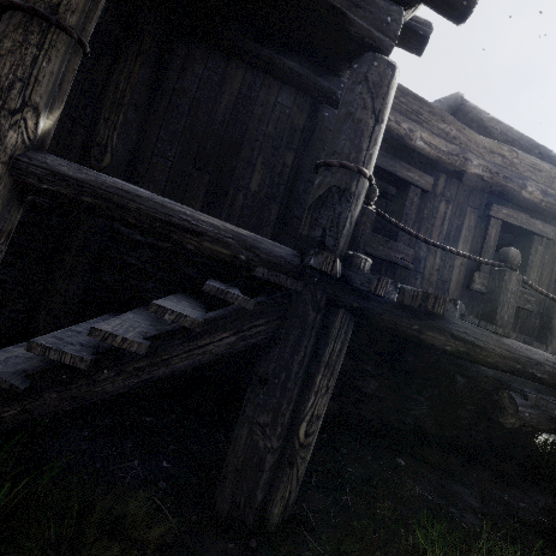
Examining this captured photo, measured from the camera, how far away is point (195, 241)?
9.26ft

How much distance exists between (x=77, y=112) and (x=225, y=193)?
1.86 m

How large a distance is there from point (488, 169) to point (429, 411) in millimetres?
3865

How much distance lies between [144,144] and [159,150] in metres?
0.17

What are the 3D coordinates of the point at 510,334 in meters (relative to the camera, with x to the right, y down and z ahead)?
(2.11, 0.51, 3.30)

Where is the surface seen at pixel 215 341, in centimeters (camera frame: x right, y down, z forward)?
(-45, 47, 282)

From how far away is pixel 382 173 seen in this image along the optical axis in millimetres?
5794

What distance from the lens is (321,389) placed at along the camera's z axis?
2.93 meters

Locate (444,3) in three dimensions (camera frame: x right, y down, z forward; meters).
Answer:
(1.39, -2.27, 3.24)

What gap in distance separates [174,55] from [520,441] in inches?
304

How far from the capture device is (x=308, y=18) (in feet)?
10.4

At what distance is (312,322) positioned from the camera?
2.87 m

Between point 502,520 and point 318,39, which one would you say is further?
point 502,520

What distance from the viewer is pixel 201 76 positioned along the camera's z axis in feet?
16.6

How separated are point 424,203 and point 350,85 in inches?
120

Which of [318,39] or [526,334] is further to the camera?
[526,334]

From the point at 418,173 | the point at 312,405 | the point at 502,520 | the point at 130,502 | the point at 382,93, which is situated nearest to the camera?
the point at 130,502

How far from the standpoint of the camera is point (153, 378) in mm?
2733

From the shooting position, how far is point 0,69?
8.45 feet

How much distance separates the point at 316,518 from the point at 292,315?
1868 millimetres

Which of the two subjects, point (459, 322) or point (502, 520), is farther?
point (502, 520)

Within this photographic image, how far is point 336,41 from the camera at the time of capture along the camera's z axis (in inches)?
128

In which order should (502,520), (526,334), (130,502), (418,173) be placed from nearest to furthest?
(130,502)
(502,520)
(418,173)
(526,334)
